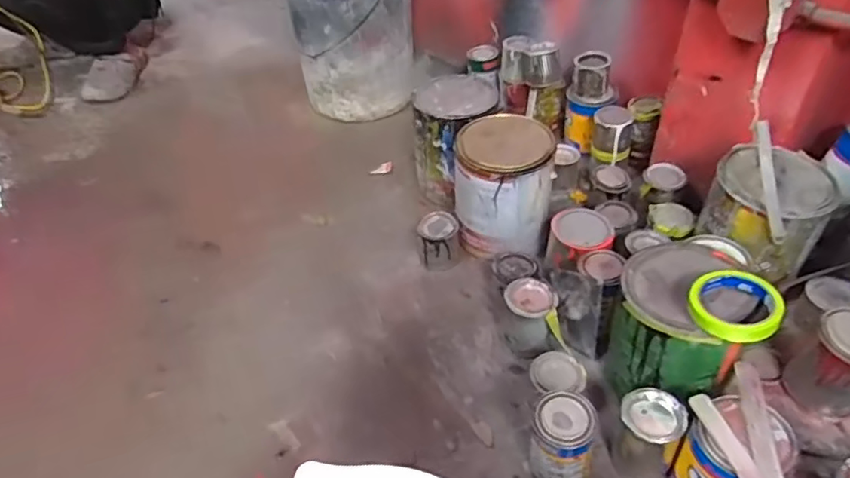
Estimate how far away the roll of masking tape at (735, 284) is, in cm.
68.9
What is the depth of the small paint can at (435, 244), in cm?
106.5
